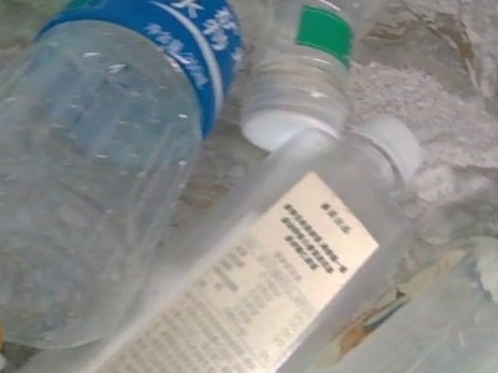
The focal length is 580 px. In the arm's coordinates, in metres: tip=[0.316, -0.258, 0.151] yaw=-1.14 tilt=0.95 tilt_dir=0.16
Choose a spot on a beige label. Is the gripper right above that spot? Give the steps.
Beige label: pixel (240, 328)
Spot straight below the gripper: (189, 349)
Gap right in the picture: about 0.014 m
Gap up in the picture: about 0.007 m
Picture right, in the arm's axes = (cos(yaw), sin(yaw)) = (cos(-1.14), sin(-1.14)) = (0.418, -0.909)
Picture up, in the arm's axes = (-sin(yaw), cos(yaw)) = (0.909, 0.418)
Move = gap right * picture right + gap up * picture up = 0.014 * (0.418, -0.909) + 0.007 * (0.909, 0.418) = (0.012, -0.010) m
New position = tip + move = (0.316, -0.258) + (0.012, -0.010) = (0.328, -0.268) m
Length of the move = sqrt(0.012^2 + (-0.010)^2) = 0.016 m
Lined up (within 0.02 m)? 0.016 < 0.02, so yes
